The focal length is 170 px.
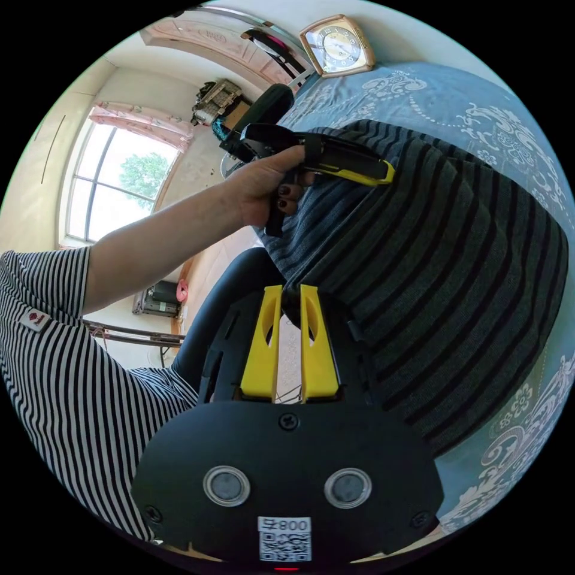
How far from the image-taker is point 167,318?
11.511ft

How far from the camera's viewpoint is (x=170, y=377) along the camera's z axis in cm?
35.5

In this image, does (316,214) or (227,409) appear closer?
(227,409)

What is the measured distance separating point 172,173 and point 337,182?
3562 mm

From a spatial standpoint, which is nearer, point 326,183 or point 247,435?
point 247,435

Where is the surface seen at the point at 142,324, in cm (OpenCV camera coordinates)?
(-346.6, 75.7, 302.1)

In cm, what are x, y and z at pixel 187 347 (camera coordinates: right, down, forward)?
(-26.0, 13.7, 36.8)

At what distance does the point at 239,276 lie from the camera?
0.381 meters

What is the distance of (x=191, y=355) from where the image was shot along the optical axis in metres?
0.356

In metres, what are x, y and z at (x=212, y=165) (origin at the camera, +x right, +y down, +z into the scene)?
(-1.441, -2.361, 2.425)

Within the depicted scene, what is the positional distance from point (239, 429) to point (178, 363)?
0.455 m

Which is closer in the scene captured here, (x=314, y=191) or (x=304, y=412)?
(x=304, y=412)

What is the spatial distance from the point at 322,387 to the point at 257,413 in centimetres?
2.8

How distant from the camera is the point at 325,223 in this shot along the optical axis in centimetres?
28.9

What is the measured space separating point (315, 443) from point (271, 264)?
37.2 centimetres

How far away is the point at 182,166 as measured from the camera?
7.157ft

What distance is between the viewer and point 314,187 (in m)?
0.309

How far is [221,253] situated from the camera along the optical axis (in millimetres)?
2390

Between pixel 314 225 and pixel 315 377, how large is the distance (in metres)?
0.291

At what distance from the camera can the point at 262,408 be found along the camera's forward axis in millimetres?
48

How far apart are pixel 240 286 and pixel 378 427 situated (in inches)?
14.39
